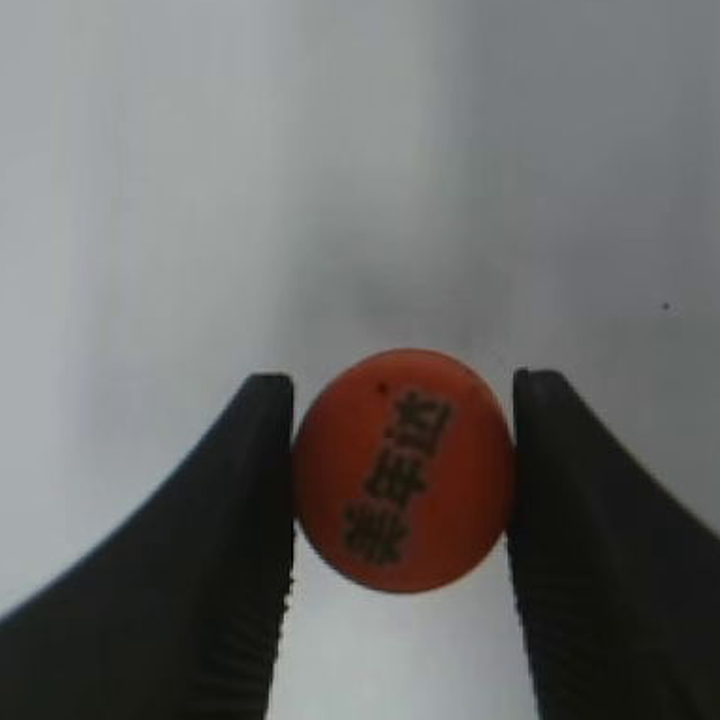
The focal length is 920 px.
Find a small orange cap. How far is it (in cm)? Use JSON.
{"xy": [405, 469], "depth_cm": 10.9}
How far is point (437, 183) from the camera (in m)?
0.149
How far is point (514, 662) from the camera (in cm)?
14.9
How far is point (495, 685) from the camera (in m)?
0.149
